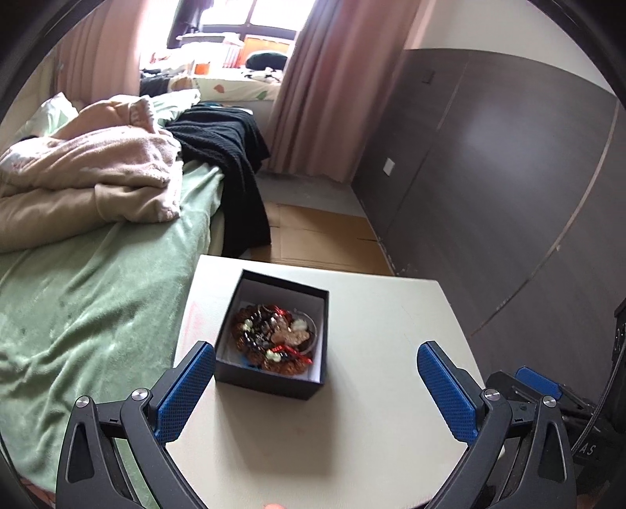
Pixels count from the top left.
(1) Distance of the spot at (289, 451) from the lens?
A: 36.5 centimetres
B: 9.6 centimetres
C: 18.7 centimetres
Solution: C: 18.7 centimetres
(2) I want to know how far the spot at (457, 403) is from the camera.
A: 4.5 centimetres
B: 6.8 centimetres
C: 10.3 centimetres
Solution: B: 6.8 centimetres
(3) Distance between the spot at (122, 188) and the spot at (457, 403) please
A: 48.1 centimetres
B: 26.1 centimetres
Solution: A: 48.1 centimetres
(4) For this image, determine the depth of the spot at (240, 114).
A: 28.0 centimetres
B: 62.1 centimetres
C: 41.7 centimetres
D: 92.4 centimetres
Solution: D: 92.4 centimetres
